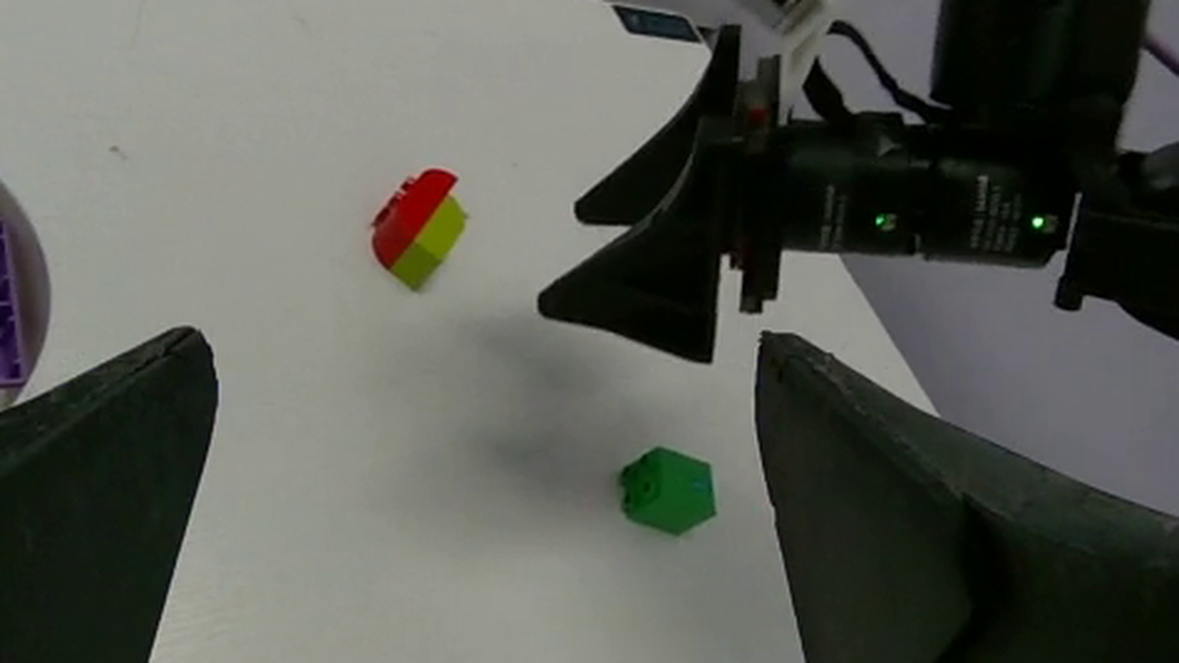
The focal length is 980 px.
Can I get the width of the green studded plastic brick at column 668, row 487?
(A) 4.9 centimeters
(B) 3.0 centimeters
(A) 4.9 centimeters
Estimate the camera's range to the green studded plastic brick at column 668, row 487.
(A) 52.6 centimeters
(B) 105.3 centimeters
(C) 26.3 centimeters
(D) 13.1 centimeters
(A) 52.6 centimeters
